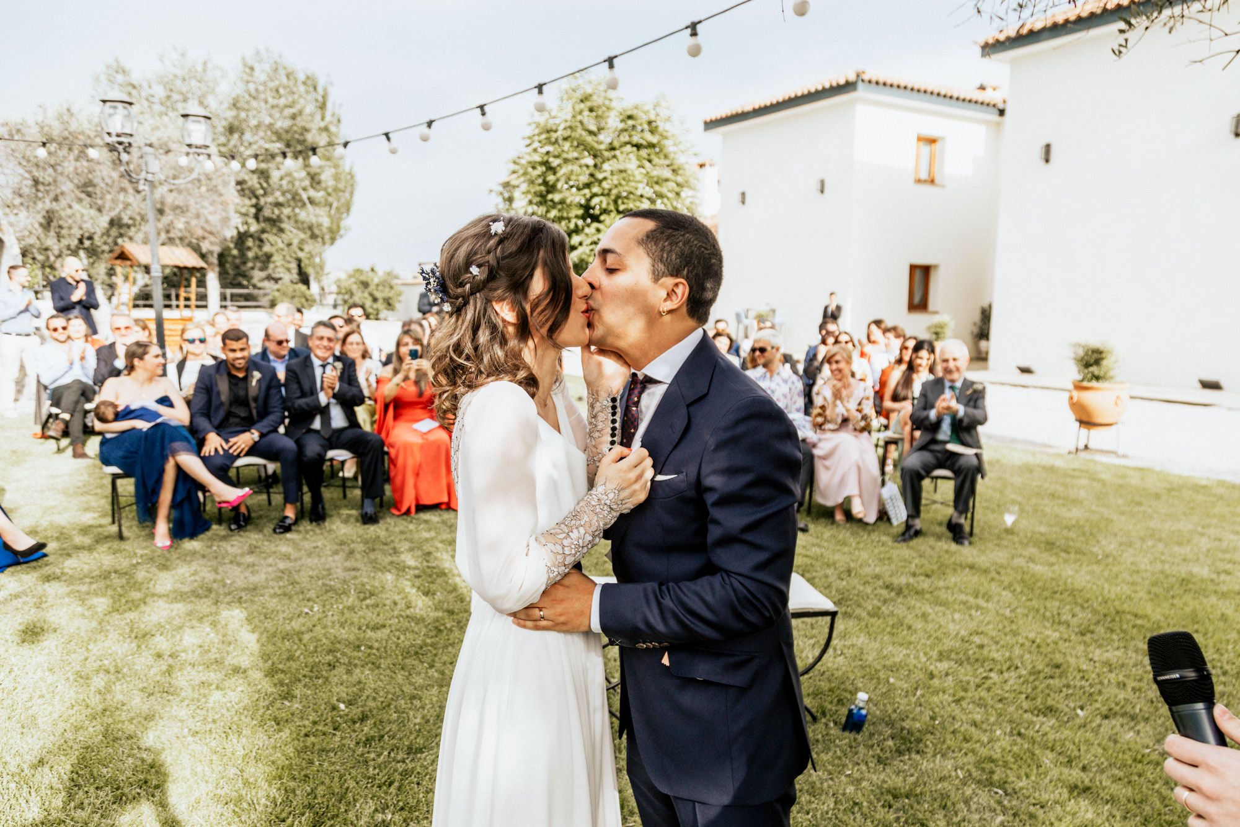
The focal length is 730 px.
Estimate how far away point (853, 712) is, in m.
3.723
